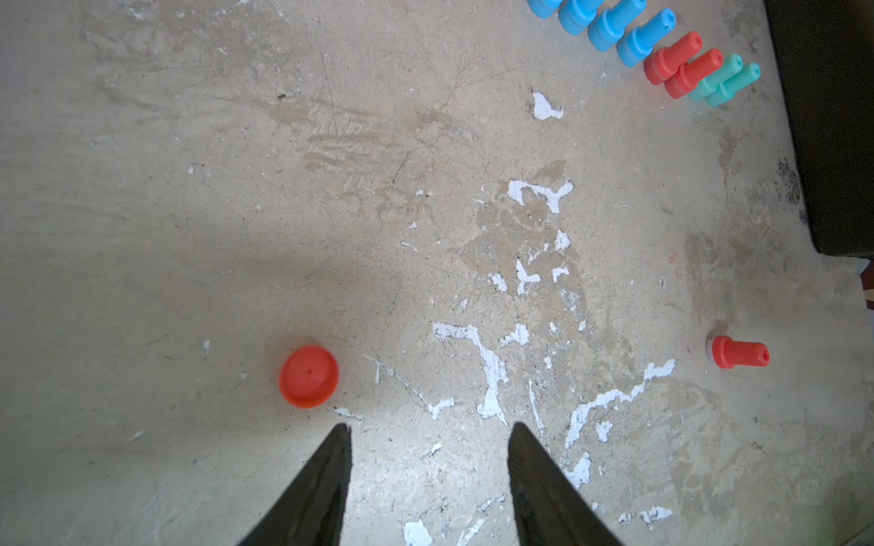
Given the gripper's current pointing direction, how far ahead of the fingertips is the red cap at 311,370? About 48 millimeters.
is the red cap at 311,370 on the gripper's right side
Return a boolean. False
